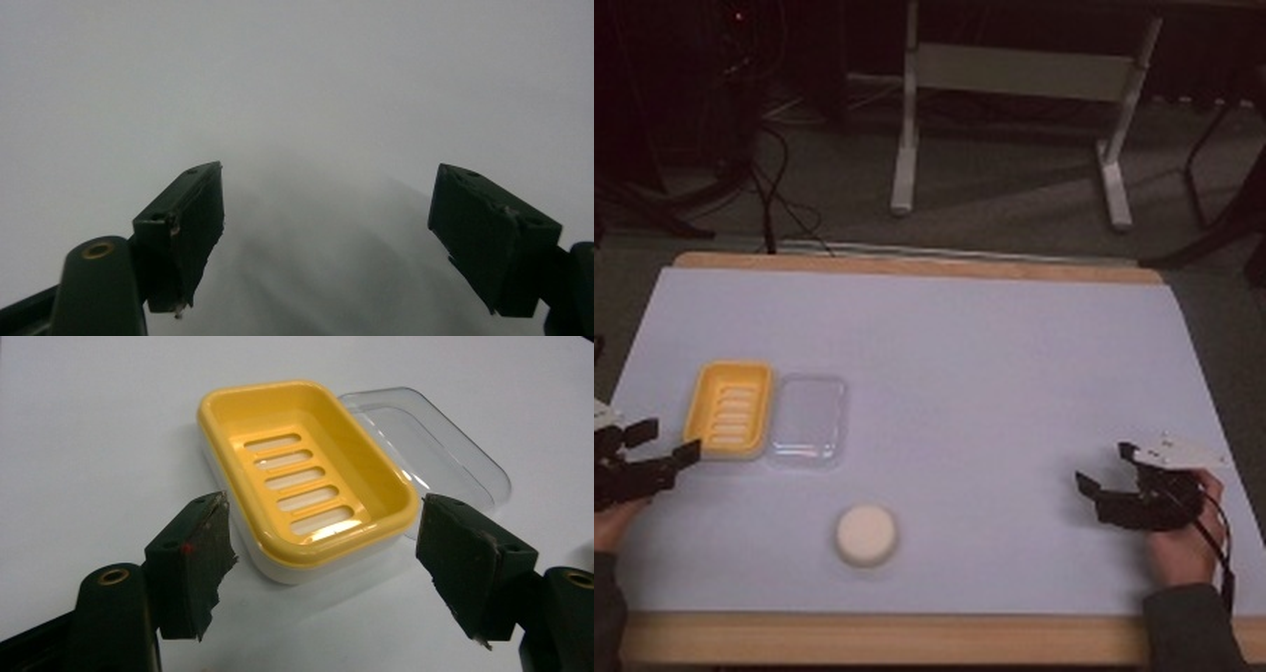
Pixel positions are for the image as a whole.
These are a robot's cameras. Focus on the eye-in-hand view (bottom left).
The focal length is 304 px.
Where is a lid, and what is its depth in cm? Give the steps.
Location: (426, 441)
Edges: (363, 391), (493, 511)
Span in pixels = √((493 - 363)² + (511 - 391)²) = 177 px
Physical span ≈ 15.6 cm
Depth = focal length × physical span / span in pixels = 304 × 15.6 / 177 = 26.8 cm
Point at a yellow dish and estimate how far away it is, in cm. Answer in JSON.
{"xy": [306, 477], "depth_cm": 19.8}
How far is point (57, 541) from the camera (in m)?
0.15
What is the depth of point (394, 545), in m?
0.19
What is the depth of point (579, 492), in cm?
25.7
